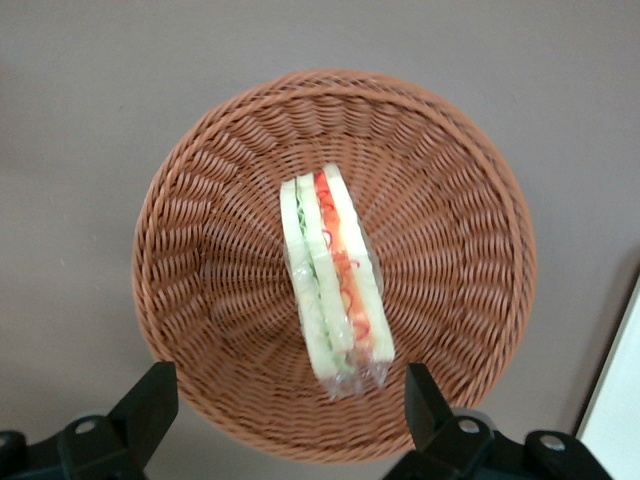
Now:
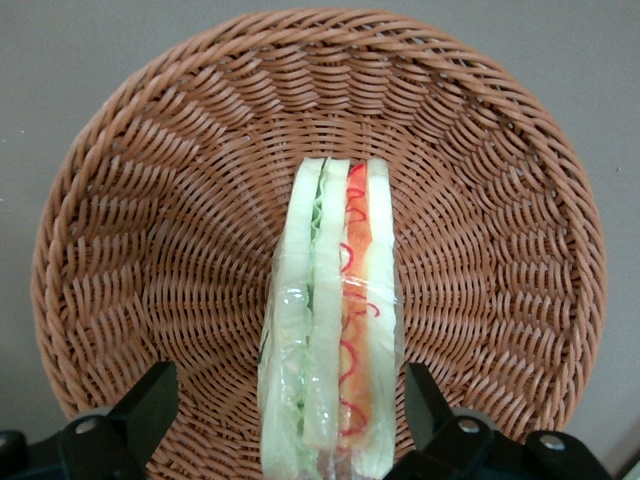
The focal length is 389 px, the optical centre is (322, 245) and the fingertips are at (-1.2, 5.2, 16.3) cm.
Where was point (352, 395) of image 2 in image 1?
[355, 317]
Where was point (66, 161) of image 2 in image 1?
[135, 244]
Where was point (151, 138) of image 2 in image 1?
[179, 209]
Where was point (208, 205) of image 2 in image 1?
[231, 239]
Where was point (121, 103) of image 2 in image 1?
[154, 195]
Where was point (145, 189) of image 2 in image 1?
[187, 244]
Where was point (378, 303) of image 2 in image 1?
[357, 258]
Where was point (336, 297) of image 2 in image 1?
[329, 264]
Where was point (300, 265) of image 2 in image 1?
[300, 253]
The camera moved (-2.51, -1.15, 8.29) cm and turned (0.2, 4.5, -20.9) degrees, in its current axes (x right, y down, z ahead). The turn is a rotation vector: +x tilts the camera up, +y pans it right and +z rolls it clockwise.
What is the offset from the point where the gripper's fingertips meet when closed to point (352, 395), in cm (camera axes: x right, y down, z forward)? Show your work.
Match in image 1: (355, 317)
Lens distortion: small
Corrected for the turn = (355, 317) rotated by (-0.2, -4.5, 20.9) degrees = (297, 320)
Shift in y = 320 − 395 = -75 px
Pixels from centre = 320 − 245 = 75 px
Depth = (focal length × move down − pixels from centre × move ahead) / shift = (389 × (-1.15) − 75 × 8.29) / (-75) = (-447.35 − 621.75) / (-75) = -1069.1 / (-75) = 14.3 cm
Right of the camera = (x − centre x) × depth / focal length = (352 − 322) × 14.3 / 389 = 1.1 cm
Down from the camera = (y − centre y) × depth / focal length = (395 − 245) × 14.3 / 389 = 5.5 cm
Offset = (right, down, depth) − fingertips = (1.1, 5.5, 14.3) − (-1.2, 5.2, 16.3) = (2.3, 0.3, -2.0) cm
Between the fingers? maybe
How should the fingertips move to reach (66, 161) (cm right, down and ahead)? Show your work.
Match in image 1: (135, 244)
Lens distortion: small
Corrected for the turn = (135, 244) rotated by (-0.2, -4.5, 20.9) degrees = (110, 170)
Shift in x = 110 − 66 = 44 px
Pixels from centre = 110 − 322 = -212 px
Depth = (focal length × move right − pixels from centre × move ahead) / shift = (389 × (-2.51) − (-212) × 8.29) / 44 = (-976.39 − (-1757.48)) / 44 = 781.09 / 44 = 17.8 cm
Right of the camera = (x − centre x) × depth / focal length = (66 − 322) × 17.8 / 389 = -11.7 cm
Down from the camera = (y − centre y) × depth / focal length = (161 − 245) × 17.8 / 389 = -3.8 cm
Offset = (right, down, depth) − fingertips = (-11.7, -3.8, 17.8) − (-1.2, 5.2, 16.3) = (-10.5, -9.0, 1.5) cm
Between the fingers? no
